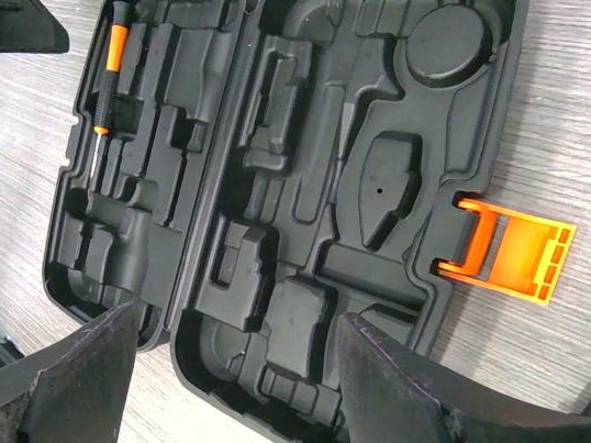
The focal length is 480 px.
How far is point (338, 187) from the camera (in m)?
0.256
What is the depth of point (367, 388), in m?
0.110
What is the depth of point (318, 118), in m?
0.262
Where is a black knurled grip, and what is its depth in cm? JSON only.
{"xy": [110, 76], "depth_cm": 35.1}
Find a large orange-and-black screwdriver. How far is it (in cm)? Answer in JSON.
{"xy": [103, 115], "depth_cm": 35.3}
